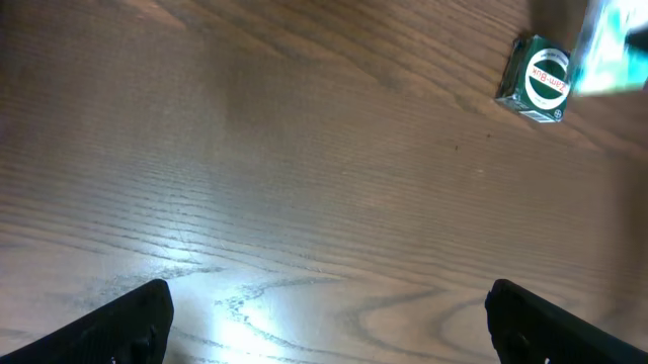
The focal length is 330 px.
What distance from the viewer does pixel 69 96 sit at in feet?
0.76

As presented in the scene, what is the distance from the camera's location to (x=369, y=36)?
28.4 cm

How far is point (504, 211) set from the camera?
13.68 inches

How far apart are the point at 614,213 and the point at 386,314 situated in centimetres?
30.9

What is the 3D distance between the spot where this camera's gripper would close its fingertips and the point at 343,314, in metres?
0.24

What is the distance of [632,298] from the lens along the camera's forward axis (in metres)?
0.42

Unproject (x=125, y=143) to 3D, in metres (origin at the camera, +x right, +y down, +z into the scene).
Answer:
(-0.152, -0.030, 0.245)

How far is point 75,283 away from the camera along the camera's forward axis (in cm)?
24.9

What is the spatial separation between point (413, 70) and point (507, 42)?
0.353 ft

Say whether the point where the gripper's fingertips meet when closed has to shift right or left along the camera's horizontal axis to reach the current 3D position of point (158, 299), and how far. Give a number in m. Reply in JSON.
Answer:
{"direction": "left", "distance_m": 0.046}

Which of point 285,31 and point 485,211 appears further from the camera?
point 485,211

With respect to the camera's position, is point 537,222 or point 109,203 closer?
point 109,203

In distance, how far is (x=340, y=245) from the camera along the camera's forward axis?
0.993 ft

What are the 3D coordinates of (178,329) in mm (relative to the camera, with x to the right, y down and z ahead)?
(-124, 123, 274)

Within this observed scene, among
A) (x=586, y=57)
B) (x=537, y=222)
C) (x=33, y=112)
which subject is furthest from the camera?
(x=537, y=222)

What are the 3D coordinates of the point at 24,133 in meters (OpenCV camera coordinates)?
(-0.212, -0.035, 0.228)

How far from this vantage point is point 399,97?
11.75 inches

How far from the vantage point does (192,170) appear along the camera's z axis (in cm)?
26.1

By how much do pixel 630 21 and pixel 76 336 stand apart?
1.155 ft

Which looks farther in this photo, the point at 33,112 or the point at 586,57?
the point at 586,57

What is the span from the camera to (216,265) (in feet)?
0.90

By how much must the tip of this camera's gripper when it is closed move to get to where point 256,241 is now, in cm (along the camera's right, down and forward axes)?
(-5.9, 1.6, 18.7)

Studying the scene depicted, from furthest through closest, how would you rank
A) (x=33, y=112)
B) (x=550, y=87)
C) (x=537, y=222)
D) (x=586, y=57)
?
1. (x=537, y=222)
2. (x=550, y=87)
3. (x=586, y=57)
4. (x=33, y=112)

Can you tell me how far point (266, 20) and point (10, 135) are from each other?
0.656 feet

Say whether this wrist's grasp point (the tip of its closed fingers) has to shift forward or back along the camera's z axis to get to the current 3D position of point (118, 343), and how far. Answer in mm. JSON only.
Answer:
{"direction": "back", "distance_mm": 19}

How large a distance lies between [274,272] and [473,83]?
25.8cm

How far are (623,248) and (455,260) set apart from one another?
244 mm
